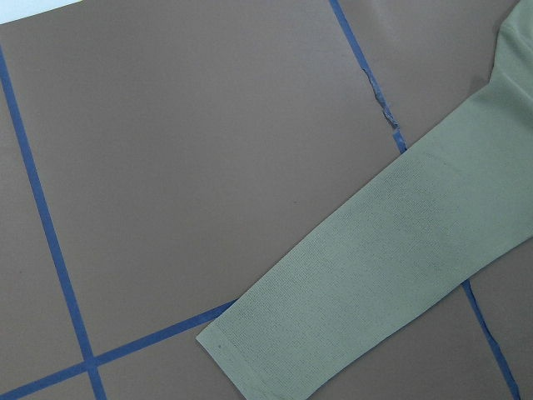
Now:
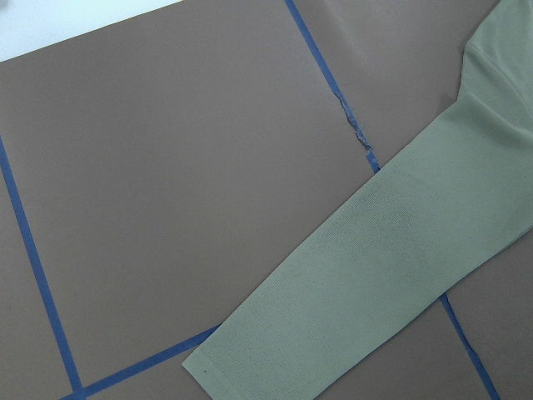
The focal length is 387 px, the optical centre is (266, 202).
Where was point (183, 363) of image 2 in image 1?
[197, 337]
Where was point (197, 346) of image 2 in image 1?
[212, 321]
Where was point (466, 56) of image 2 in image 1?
[501, 36]
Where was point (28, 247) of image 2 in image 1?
[42, 212]
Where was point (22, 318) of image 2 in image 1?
[33, 284]
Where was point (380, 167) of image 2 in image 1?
[406, 148]
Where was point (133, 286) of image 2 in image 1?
[148, 257]
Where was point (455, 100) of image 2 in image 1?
[487, 81]
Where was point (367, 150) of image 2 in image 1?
[394, 129]
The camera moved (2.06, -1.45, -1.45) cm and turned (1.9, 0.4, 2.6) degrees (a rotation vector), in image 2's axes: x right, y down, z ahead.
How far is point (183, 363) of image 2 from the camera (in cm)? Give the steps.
Match in image 1: (197, 337)
Lens distortion: small
Without the rotation = (197, 337) rotated by (-1.9, -0.4, -2.6) degrees = (200, 355)
Parallax in x = 200 - 183 = 17 px
Pixels from centre = 200 - 266 = -66 px
Depth = (focal length × move right - pixels from centre × move ahead) / parallax = (387 × 2.06 - (-66) × (-1.45)) / 17 = (797.22 - 95.7) / 17 = 701.52 / 17 = 41.3 cm
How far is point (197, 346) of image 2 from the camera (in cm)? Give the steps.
Match in image 1: (212, 321)
Lens distortion: small
Without the rotation = (212, 321) rotated by (-1.9, -0.4, -2.6) degrees = (214, 338)
Parallax in x = 214 - 197 = 17 px
Pixels from centre = 214 - 266 = -52 px
Depth = (focal length × move right - pixels from centre × move ahead) / parallax = (387 × 2.06 - (-52) × (-1.45)) / 17 = (797.22 - 75.4) / 17 = 721.82 / 17 = 42.5 cm
